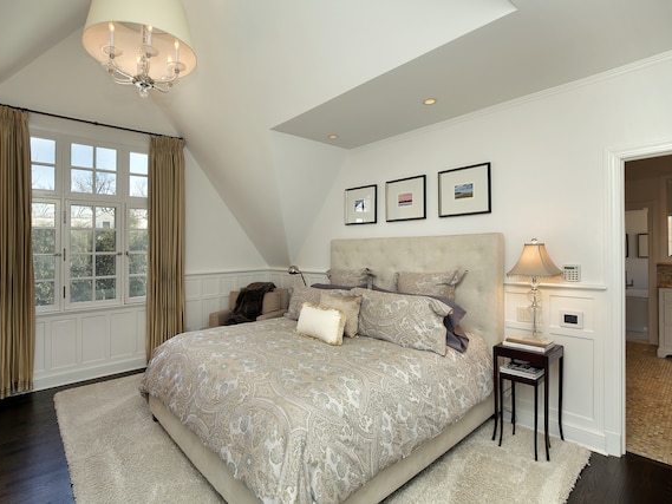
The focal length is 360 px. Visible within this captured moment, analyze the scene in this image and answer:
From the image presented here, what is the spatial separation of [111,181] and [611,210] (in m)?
4.56

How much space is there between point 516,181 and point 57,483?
369 centimetres

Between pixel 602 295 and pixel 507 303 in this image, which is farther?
pixel 507 303

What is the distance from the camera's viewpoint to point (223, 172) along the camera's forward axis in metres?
4.30

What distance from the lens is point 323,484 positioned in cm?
149

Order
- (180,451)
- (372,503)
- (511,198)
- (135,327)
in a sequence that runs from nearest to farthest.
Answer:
(372,503), (180,451), (511,198), (135,327)

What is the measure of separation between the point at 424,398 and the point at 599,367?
1355 mm

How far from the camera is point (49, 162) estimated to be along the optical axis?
348 cm

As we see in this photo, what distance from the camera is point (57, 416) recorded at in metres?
2.85

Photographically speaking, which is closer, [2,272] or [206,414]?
[206,414]

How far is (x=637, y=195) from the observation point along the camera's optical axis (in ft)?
16.5

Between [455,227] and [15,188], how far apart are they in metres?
4.04

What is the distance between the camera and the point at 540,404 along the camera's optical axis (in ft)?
9.12

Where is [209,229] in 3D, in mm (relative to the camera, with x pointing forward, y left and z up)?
(4712, 1681, 298)

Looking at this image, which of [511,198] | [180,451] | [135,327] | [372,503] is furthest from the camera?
[135,327]

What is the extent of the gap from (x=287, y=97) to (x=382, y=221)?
1.55 m

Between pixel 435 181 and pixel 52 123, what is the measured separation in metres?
3.79

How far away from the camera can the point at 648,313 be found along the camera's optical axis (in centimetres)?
491

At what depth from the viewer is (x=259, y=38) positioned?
269 centimetres

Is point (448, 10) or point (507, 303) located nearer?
point (448, 10)

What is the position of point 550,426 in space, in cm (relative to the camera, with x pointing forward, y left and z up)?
(268, -156, -127)

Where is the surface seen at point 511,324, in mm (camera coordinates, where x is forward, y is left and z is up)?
(2910, -1391, -571)

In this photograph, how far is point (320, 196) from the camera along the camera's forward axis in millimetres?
4320
